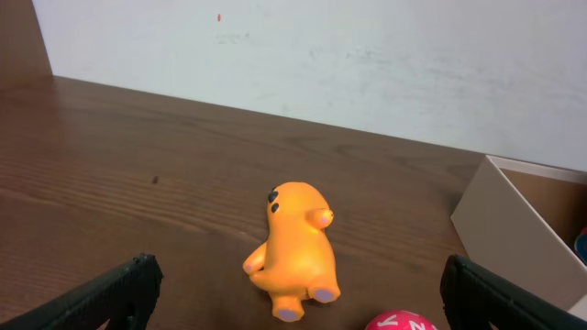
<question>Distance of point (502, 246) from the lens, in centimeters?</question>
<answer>29.7 cm</answer>
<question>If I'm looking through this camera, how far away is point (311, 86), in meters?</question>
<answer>0.581 m</answer>
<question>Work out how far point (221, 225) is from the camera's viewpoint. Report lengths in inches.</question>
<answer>13.1 in</answer>
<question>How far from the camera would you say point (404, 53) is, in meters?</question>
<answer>0.532 m</answer>
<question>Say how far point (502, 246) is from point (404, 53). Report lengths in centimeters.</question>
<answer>36.8 cm</answer>
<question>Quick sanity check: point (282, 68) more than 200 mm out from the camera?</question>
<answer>yes</answer>
